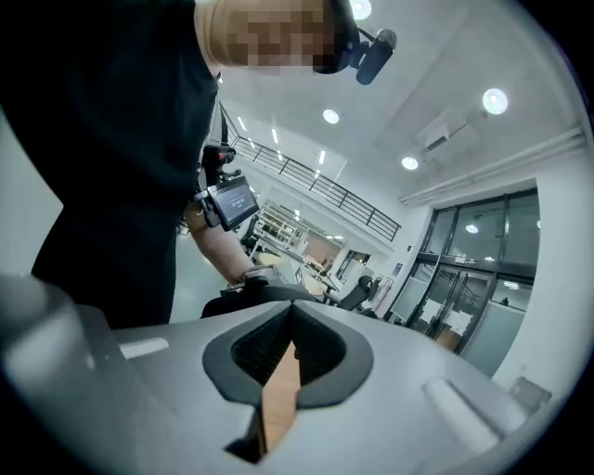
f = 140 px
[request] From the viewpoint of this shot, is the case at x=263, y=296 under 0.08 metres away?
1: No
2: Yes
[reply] 1
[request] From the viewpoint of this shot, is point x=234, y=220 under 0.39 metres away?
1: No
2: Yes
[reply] 2
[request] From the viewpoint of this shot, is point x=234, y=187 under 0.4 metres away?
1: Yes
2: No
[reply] 1
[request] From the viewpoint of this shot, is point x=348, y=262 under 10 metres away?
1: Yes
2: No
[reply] 1
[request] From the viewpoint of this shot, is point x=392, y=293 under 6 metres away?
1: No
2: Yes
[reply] 2
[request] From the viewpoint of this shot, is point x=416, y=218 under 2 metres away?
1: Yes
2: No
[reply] 2
